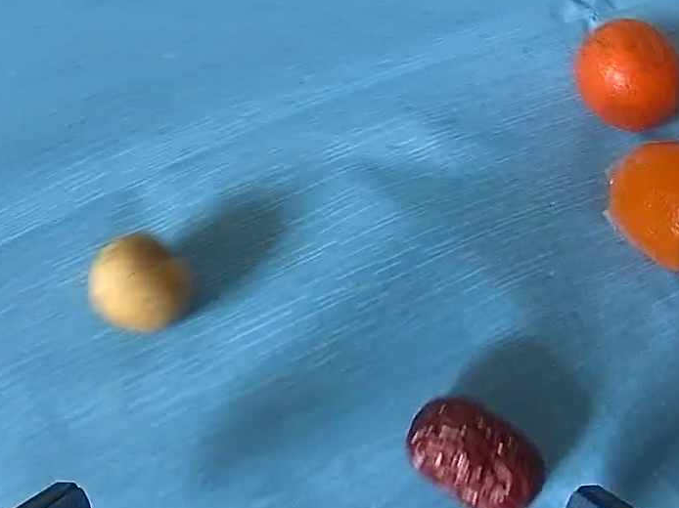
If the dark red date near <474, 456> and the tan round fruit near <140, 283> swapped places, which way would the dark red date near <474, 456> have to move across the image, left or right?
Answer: Left
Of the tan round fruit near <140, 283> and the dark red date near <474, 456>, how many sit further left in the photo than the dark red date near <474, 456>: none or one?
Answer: One
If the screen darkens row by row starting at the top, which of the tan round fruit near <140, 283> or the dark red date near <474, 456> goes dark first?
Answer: The tan round fruit
